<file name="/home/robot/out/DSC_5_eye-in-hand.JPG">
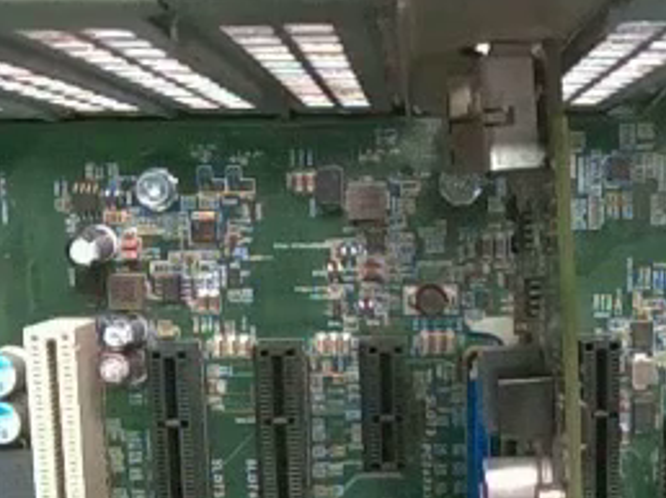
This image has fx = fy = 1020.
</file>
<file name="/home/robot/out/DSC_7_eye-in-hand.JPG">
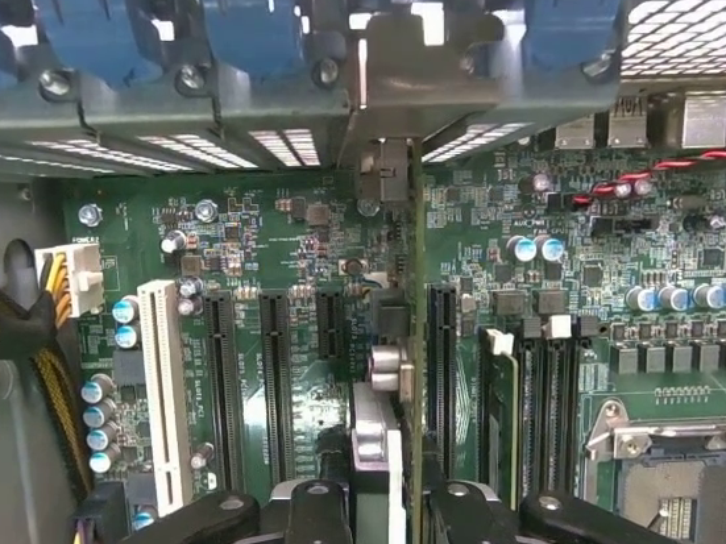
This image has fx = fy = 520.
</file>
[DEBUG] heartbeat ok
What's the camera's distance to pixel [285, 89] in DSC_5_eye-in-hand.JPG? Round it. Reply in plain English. 16 cm or so.
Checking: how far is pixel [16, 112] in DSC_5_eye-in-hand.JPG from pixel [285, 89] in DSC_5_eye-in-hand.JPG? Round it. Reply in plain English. My estimate is 6 cm.
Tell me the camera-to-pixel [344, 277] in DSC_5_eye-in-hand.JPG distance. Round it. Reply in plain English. It's roughly 20 cm from the lens.
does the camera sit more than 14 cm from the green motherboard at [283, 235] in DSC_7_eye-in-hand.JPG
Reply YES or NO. YES.
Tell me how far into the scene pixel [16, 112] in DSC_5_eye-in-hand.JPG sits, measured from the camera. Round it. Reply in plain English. The camera is 19 cm from pixel [16, 112] in DSC_5_eye-in-hand.JPG.
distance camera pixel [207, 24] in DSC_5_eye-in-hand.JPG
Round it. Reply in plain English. The camera is 11 cm from pixel [207, 24] in DSC_5_eye-in-hand.JPG.
